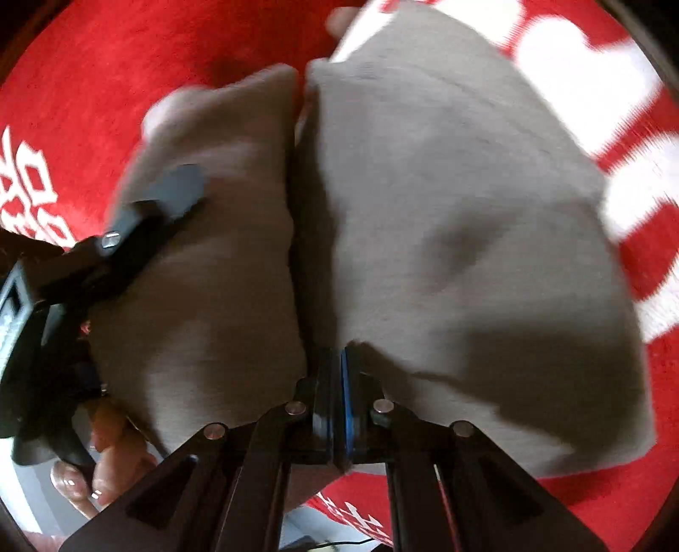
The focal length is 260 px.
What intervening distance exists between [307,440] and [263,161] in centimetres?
13.7

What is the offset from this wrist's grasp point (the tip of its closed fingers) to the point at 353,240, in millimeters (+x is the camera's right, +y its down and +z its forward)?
(9, -62, 1)

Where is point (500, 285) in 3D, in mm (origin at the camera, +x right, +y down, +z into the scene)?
(62, -2, 84)

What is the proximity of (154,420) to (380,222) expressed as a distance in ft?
0.459

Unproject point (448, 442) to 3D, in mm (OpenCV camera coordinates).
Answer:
(34, 45, 62)

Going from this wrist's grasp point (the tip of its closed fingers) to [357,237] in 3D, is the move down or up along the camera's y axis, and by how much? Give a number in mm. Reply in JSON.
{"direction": "up", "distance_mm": 62}

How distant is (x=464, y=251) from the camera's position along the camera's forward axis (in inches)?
3.65

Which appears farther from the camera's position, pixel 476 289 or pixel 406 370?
pixel 406 370

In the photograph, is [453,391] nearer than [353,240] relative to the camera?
Yes

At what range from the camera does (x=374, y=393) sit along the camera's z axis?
0.291ft

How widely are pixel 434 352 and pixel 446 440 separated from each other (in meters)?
0.046

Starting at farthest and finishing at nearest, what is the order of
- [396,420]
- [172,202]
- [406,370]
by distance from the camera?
1. [406,370]
2. [172,202]
3. [396,420]

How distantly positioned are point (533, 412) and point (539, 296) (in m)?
0.046

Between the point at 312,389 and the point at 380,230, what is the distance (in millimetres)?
76

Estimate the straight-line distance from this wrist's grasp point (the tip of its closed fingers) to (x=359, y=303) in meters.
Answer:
0.032

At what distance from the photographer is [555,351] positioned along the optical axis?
0.067 m

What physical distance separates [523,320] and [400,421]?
0.057 m

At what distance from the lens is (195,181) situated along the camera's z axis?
0.313 feet

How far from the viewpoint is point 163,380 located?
0.091 meters

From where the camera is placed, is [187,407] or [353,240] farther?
[353,240]

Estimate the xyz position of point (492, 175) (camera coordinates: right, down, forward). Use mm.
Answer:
(61, -44, 81)

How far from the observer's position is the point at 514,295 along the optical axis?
0.079 meters

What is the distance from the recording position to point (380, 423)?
0.246ft

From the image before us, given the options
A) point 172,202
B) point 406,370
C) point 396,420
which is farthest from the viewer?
point 406,370

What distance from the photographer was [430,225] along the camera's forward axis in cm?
10.1

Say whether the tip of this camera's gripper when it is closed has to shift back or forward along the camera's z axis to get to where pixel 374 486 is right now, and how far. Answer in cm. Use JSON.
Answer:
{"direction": "forward", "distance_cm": 3.9}

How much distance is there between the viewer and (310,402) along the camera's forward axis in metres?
0.085
